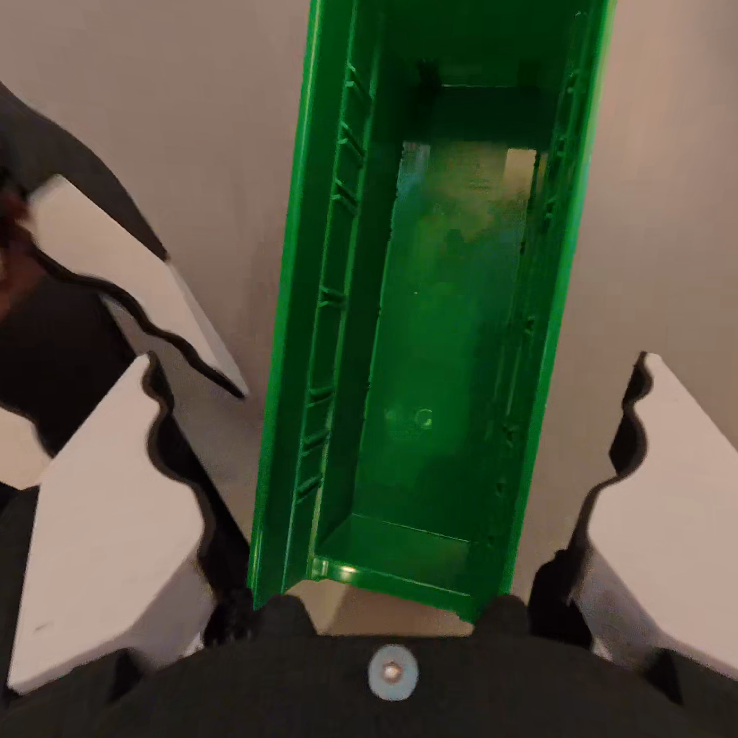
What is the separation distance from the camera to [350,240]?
21.3 cm

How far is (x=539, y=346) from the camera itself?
0.501 feet

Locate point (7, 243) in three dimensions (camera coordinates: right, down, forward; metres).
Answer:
(-0.135, -0.047, 0.174)

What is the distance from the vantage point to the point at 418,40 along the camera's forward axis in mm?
213

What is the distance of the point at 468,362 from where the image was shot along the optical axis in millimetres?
249

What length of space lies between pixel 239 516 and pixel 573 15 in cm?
33.2

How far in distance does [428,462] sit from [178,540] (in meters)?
0.203

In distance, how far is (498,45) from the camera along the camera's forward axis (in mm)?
206

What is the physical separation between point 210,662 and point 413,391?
215mm

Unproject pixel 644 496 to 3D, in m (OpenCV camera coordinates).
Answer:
(0.050, 0.023, 0.072)

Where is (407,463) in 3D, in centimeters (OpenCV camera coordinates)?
(2.6, 5.9, 26.3)

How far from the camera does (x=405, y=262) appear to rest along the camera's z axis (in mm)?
256

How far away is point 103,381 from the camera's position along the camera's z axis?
0.349 m

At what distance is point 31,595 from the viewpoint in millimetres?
63

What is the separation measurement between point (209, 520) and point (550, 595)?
241 millimetres

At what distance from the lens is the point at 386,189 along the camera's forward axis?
0.785ft
